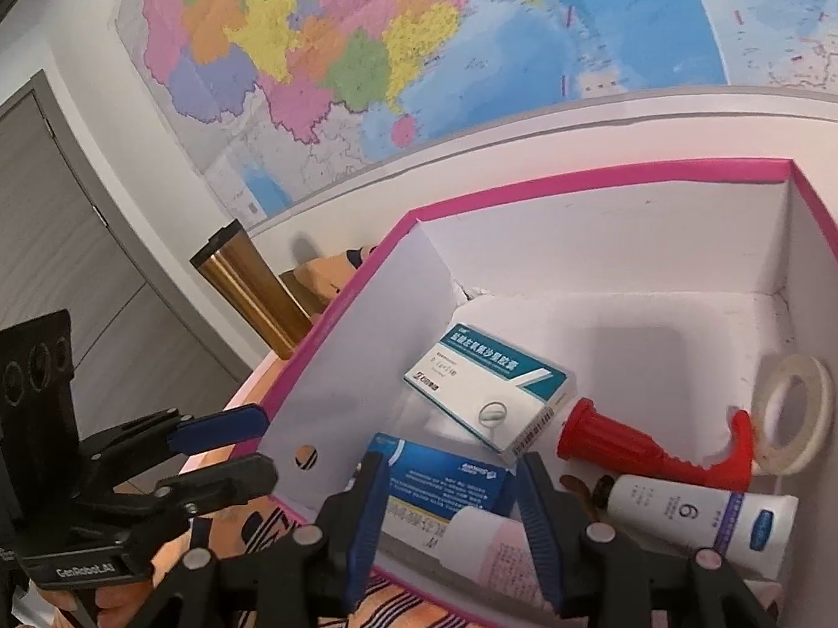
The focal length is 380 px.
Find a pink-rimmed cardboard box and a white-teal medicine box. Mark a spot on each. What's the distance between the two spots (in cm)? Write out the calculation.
Pink-rimmed cardboard box: at (588, 181), depth ~ 20.8 cm
White-teal medicine box: at (489, 389), depth ~ 24.6 cm
Gap in the image plane ~ 14.6 cm
Depth gap = 24.6 - 20.8 = 3.8 cm
Straight-line distance = sqrt(gap in the image plane**2 + depth gap**2) = sqrt(14.6**2 + 3.8**2) = 15.1 cm
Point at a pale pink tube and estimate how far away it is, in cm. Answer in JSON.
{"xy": [489, 553], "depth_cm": 14.3}
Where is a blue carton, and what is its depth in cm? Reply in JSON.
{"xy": [446, 480], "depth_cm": 20.8}
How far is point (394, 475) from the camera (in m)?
0.227
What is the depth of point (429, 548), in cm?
18.5
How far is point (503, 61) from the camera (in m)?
0.206
